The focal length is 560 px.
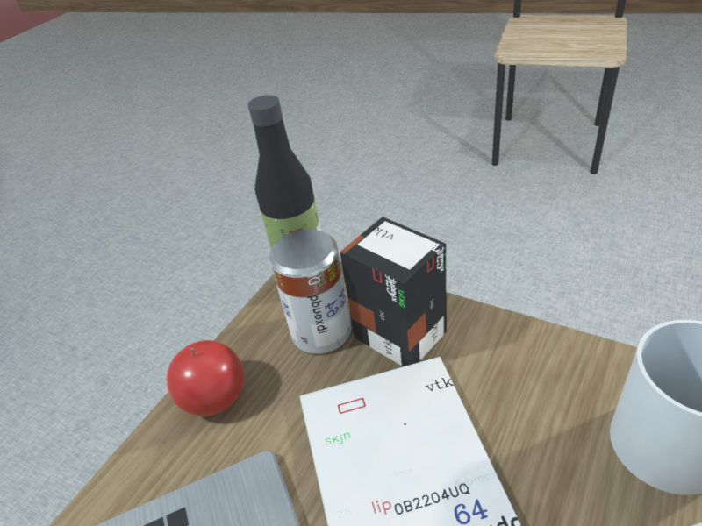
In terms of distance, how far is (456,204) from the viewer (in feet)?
7.082

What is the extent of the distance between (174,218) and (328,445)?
196.7 centimetres

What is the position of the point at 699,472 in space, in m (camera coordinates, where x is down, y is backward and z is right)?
(0.157, -0.422, 0.261)

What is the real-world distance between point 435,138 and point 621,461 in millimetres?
2199

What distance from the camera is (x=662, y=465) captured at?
0.432m

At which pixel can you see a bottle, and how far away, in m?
(280, 174), 0.561 m

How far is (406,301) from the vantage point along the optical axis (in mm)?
499

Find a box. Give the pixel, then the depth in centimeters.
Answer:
(397, 290), 49.6 centimeters

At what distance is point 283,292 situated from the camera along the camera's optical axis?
21.30 inches

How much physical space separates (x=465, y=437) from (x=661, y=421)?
0.511 feet

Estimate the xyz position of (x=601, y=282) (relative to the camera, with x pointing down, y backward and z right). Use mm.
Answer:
(62, -1775, 789)

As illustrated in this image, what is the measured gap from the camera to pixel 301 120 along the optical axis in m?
2.813

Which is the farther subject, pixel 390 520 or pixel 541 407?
pixel 541 407

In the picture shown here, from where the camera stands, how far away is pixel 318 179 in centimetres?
240.0

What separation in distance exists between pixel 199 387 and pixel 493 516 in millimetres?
272

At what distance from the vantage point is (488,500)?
451mm

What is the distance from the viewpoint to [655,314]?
1.658 metres

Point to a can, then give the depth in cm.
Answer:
(311, 290), 52.8 cm

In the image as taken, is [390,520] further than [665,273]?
No

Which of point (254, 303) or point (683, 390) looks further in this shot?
point (254, 303)
